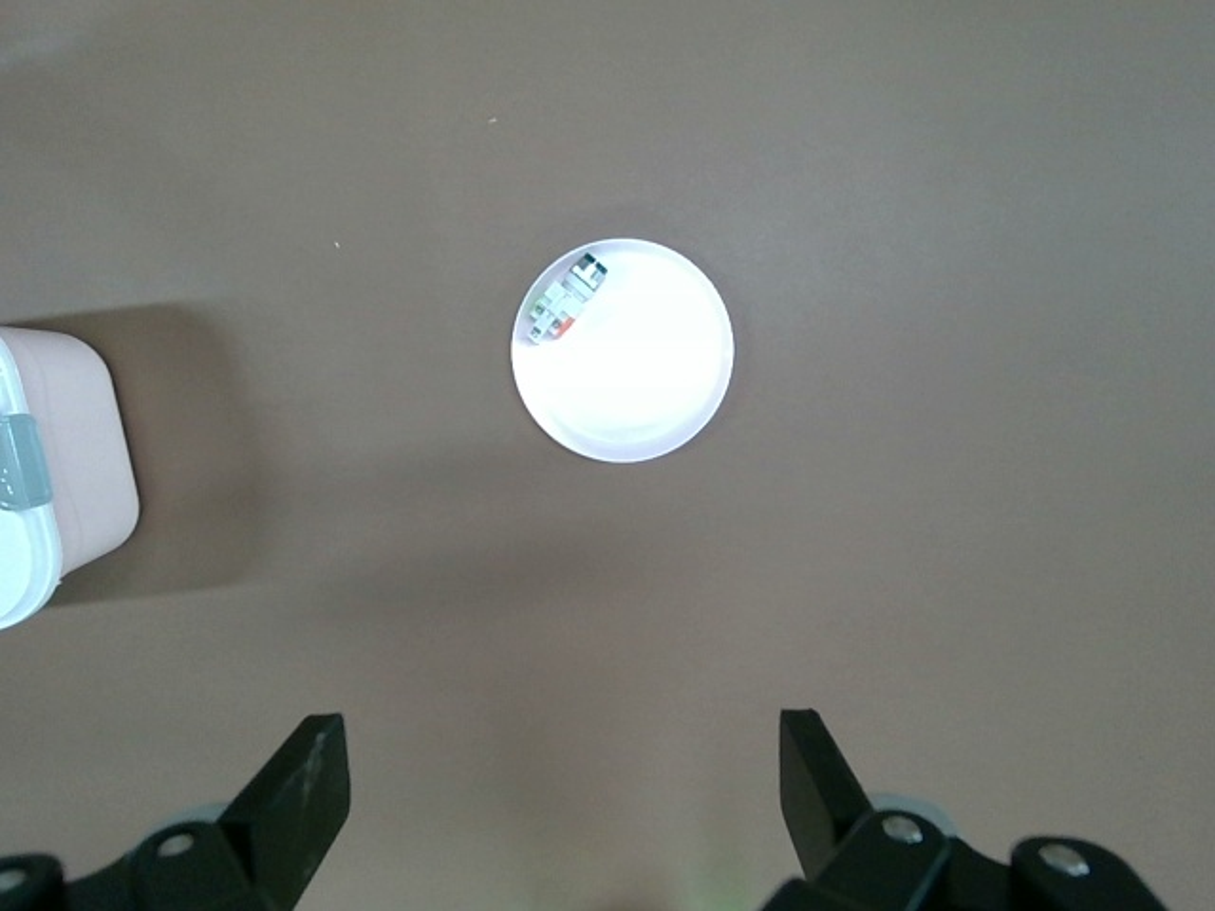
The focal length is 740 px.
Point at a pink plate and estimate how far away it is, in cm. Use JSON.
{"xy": [644, 388], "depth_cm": 62.6}
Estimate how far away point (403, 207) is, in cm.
61.3
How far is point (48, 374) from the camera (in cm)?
54.9
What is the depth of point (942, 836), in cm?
10.2
